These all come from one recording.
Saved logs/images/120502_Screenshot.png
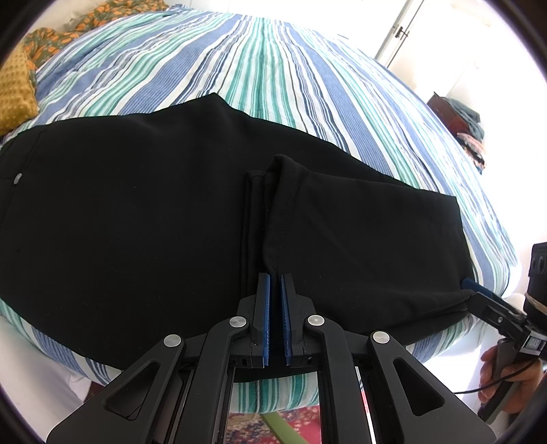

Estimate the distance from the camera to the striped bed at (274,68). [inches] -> 12.8 inches
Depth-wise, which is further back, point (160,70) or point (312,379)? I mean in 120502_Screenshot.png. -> point (160,70)
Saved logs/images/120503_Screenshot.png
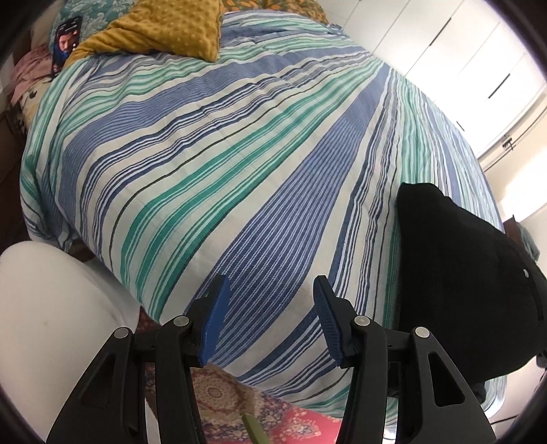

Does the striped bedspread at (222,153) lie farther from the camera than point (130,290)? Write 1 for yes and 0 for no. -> 1
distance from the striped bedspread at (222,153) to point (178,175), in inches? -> 1.9 inches
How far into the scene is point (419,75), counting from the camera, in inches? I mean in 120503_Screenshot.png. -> 48.4 inches
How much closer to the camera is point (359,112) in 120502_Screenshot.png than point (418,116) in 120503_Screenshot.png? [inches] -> 8.3 inches
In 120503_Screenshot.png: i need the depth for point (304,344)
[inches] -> 4.8 inches
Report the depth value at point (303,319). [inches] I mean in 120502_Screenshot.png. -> 3.1 inches
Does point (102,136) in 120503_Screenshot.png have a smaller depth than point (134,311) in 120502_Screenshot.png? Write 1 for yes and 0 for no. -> 0
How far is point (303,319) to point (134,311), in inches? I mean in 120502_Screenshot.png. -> 3.5 inches
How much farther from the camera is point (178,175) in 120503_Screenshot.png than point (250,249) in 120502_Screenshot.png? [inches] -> 0.8 inches
